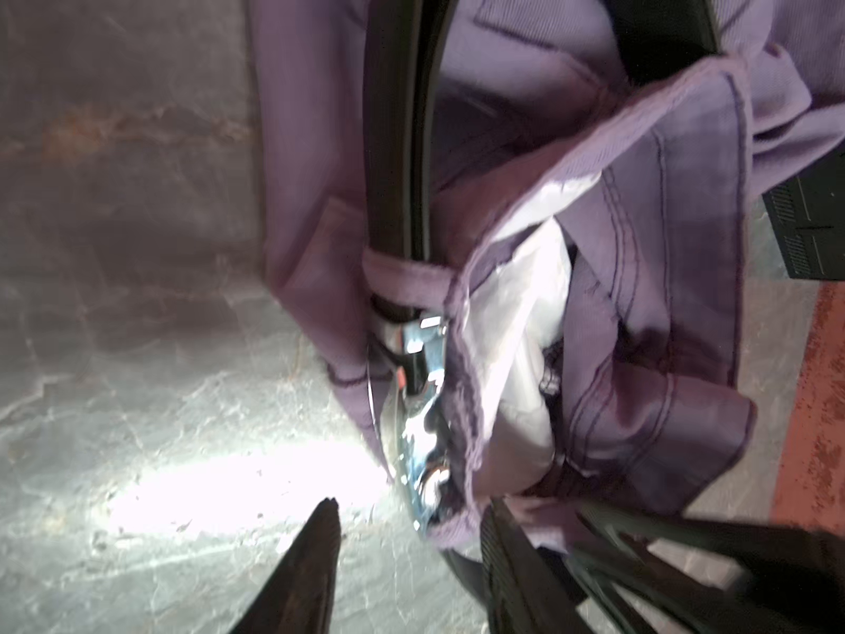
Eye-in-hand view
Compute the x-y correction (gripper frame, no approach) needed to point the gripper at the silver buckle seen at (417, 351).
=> 0.002 m to the right; 0.028 m up
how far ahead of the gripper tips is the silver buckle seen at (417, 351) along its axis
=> 0.031 m
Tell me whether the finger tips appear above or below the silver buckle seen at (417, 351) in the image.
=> below
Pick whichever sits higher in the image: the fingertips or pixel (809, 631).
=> the fingertips
